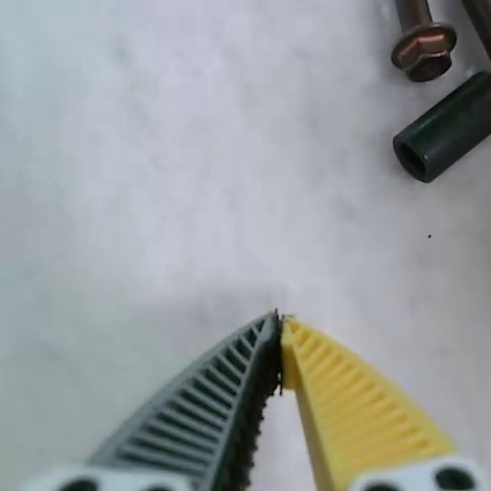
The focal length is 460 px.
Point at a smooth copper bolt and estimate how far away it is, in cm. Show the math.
Location: (423, 48)
Endpoints: (400, 39), (455, 44)
Span in pixels = √((455 − 400)² + (44 − 39)²) = 55 px
Real span ≈ 1.9 cm
Distance = focal length × real span ÷ span in pixels = 460 × 1.9 ÷ 55 = 15.9 cm
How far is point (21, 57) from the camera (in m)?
0.19
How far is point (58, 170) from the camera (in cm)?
18.0
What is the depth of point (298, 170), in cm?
17.4
